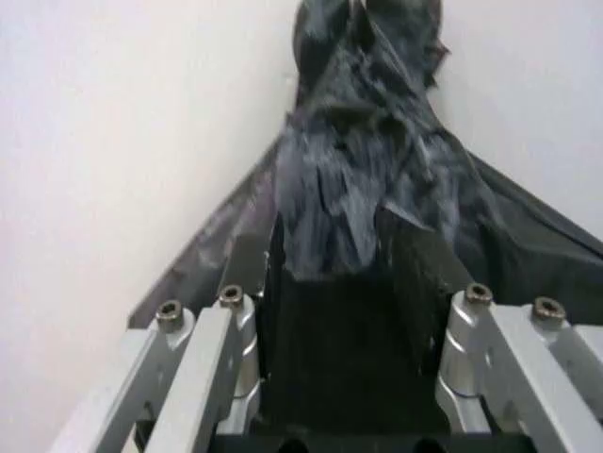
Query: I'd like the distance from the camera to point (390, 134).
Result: Around 14.0 cm.
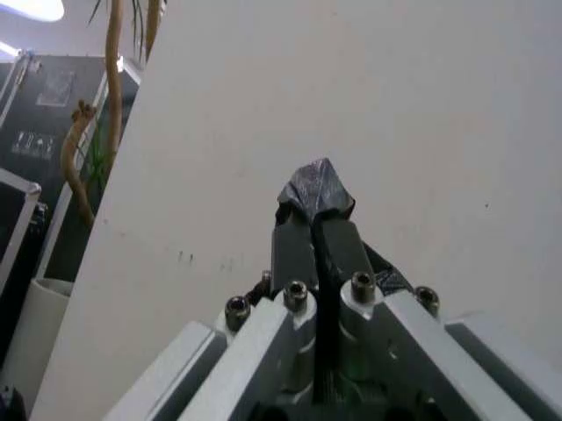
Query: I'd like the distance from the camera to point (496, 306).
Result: Around 44.8 cm.
